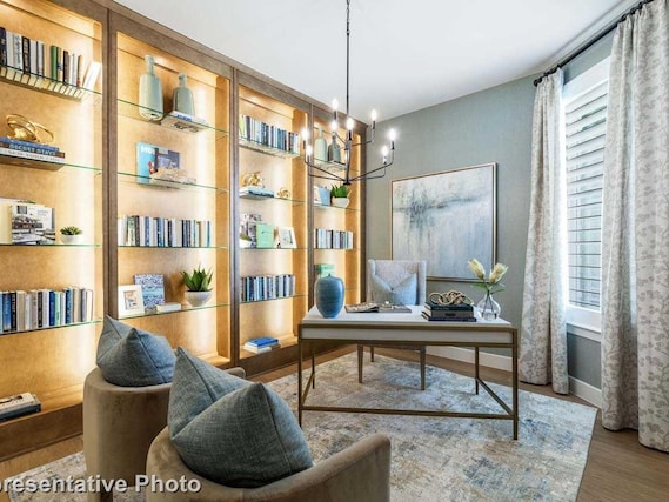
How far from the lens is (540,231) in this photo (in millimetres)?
3210

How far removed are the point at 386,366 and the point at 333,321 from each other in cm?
154

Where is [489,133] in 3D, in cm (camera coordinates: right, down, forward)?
(155, -118, 364)

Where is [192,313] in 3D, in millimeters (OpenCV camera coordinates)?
(-1267, 552, 3099)

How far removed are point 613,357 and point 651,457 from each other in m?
0.56

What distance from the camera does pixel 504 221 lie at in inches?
141

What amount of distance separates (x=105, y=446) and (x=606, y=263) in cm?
304

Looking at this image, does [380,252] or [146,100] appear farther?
[380,252]

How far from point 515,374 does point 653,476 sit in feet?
2.49

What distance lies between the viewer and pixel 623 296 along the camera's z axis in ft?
7.86

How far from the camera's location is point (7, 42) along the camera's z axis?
1.97 meters

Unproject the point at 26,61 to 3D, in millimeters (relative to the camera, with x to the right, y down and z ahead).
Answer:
(-1849, -1135, 2047)

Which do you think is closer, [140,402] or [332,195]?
[140,402]

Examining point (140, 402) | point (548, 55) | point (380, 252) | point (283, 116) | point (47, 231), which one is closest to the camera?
point (140, 402)

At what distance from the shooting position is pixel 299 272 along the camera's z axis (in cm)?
393

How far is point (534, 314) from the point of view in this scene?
3.20 m

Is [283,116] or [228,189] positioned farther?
[283,116]

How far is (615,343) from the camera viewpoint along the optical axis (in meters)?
2.37

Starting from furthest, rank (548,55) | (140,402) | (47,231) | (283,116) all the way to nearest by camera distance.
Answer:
(283,116)
(548,55)
(47,231)
(140,402)

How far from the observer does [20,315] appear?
2.01 m

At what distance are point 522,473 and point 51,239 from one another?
3.02 metres

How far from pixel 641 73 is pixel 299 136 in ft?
9.04

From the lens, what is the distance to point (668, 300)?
6.83ft
